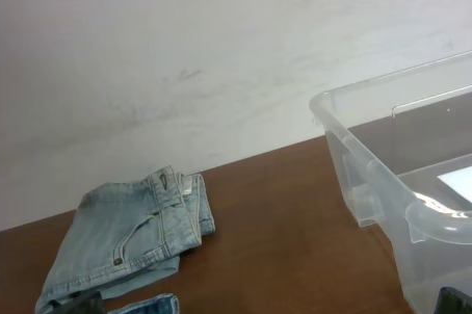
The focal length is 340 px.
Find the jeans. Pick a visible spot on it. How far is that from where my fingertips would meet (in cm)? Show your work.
Where the fingertips would meet: at (269, 307), depth ≈ 9.5 cm
Jeans: at (143, 219), depth ≈ 47.1 cm
Forward = object depth - fingertip depth = 47.1 - 9.5 = 37.6 cm
Right of the fingertips ≈ -18.0 cm
Down from the fingertips ≈ 1.1 cm
Total distance = sqrt(forward^2 + right^2 + down^2) = sqrt(37.6^2 + (-18.0)^2 + 1.1^2) = 41.7 cm
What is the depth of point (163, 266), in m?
0.391
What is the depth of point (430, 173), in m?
0.430
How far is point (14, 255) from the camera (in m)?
0.540
